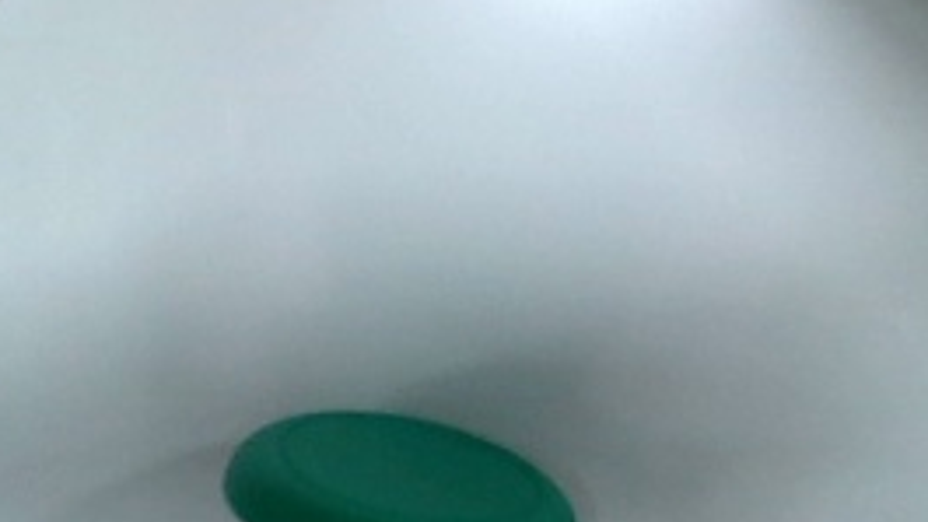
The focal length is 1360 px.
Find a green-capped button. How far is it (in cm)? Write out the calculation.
Pixel: (400, 520)
Opposite edges: (243, 520), (572, 520)
Span in the image = 572 - 243 = 329 px
True span ≈ 3.6 cm
Depth = focal length · true span / span in the image = 1360 · 3.6 / 329 = 14.9 cm
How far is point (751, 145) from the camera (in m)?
0.161
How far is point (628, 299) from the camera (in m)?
0.165
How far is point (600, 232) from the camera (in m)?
0.164
